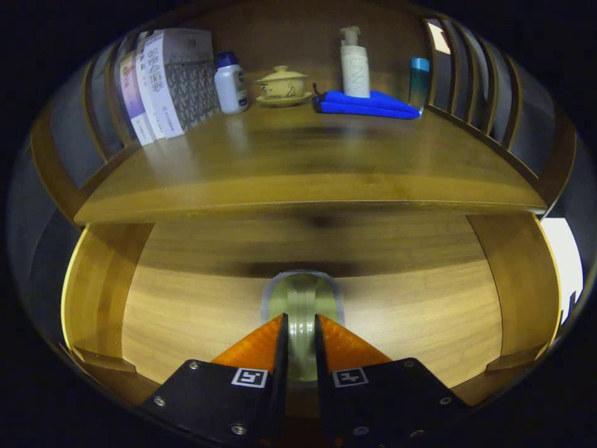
From this vantage point, how far off is the blue cloth at 366,104 (cm)? Roughly is fine. Write numbers in words. -> twenty-one centimetres
Relative to the camera, is the countertop at 307,168 nearer than the open drawer at 413,311? True or false? -> true
depth from camera for the surface at 267,273
In cm, please. Roughly is fine. Write numbers in words. -> twenty centimetres
